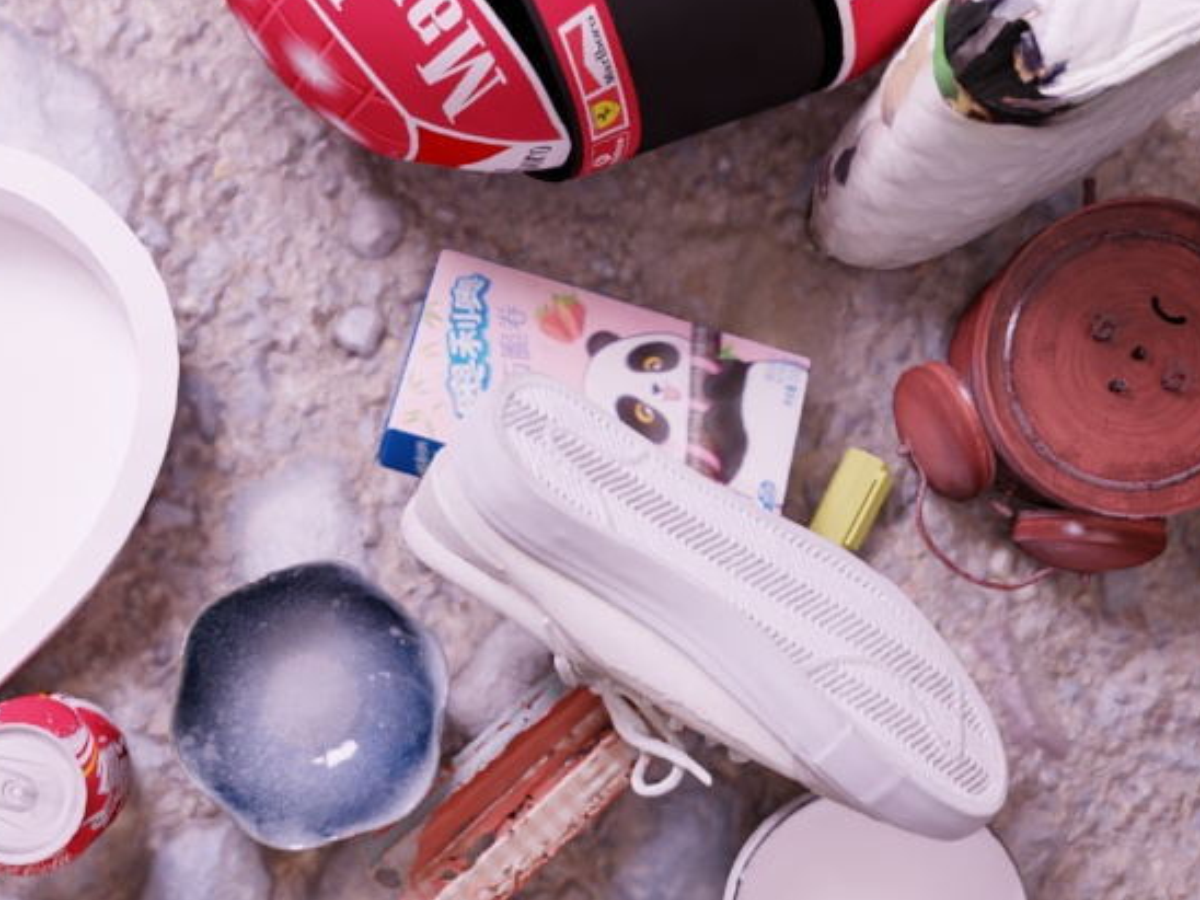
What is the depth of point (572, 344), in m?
0.760
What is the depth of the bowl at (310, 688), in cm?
78.8
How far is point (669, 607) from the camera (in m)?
0.692
